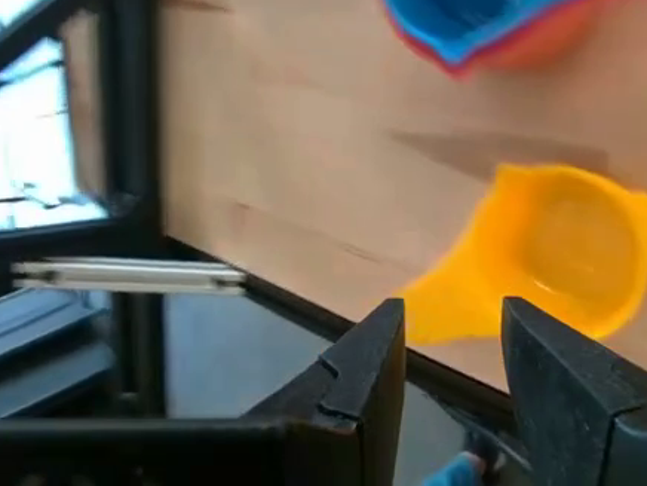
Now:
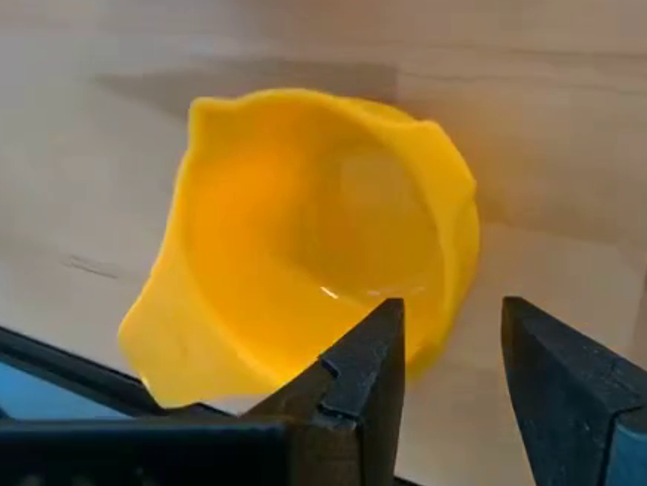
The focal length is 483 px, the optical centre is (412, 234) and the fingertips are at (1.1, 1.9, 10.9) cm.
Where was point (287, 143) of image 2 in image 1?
[537, 191]
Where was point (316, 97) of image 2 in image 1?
[575, 172]
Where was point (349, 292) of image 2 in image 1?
[553, 286]
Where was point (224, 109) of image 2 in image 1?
[521, 173]
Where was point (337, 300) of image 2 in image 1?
[548, 291]
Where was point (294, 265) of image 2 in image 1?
[523, 265]
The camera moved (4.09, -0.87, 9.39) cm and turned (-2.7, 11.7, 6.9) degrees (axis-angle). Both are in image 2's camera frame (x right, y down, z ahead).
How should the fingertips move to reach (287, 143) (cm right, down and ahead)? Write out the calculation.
Match in image 1: (537, 191)
Lens distortion: small
Without the rotation = (537, 191) rotated by (2.7, -11.7, -6.9) degrees = (429, 161)
Parallax in x = 429 − 287 = 142 px
Pixels from centre = 429 − 412 = 17 px
Depth = (focal length × move right − pixels from centre × move ahead) / parallax = (483 × 4.09 − 17 × 9.39) / 142 = (1975.47 − 159.63) / 142 = 1815.84 / 142 = 12.8 cm
Right of the camera = (x − centre x) × depth / focal length = (287 − 412) × 12.8 / 483 = -3.3 cm
Down from the camera = (y − centre y) × depth / focal length = (143 − 234) × 12.8 / 483 = -2.4 cm
From the fingertips = (right, down, depth) − fingertips = (-3.3, -2.4, 12.8) − (1.1, 1.9, 10.9) = (-4.4, -4.3, 1.9) cm
Would closing now pinch that exact spot? no
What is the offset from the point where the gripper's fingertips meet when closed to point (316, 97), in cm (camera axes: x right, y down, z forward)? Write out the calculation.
Match in image 1: (575, 172)
Lens distortion: small
Without the rotation = (575, 172) rotated by (2.7, -11.7, -6.9) degrees = (462, 139)
Parallax in x = 462 − 316 = 146 px
Pixels from centre = 462 − 412 = 50 px
Depth = (focal length × move right − pixels from centre × move ahead) / parallax = (483 × 4.09 − 50 × 9.39) / 146 = (1975.47 − 469.5) / 146 = 1505.97 / 146 = 10.3 cm
Right of the camera = (x − centre x) × depth / focal length = (316 − 412) × 10.3 / 483 = -2.0 cm
Down from the camera = (y − centre y) × depth / focal length = (97 − 234) × 10.3 / 483 = -2.9 cm
From the fingertips = (right, down, depth) − fingertips = (-2.0, -2.9, 10.3) − (1.1, 1.9, 10.9) = (-3.1, -4.8, -0.6) cm
Would closing now pinch that exact spot? no
